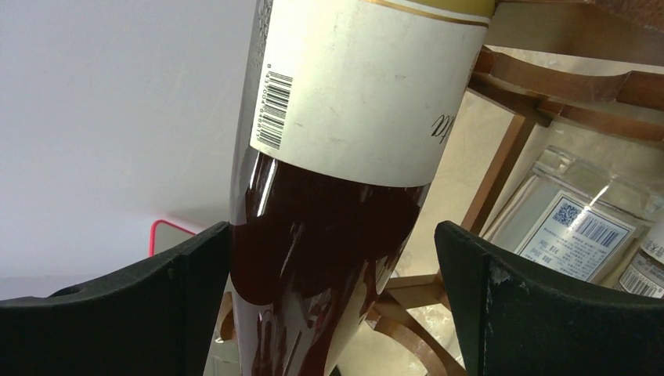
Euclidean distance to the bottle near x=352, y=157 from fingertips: 0.060 m
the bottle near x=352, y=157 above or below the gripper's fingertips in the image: above
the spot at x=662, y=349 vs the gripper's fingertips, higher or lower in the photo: lower
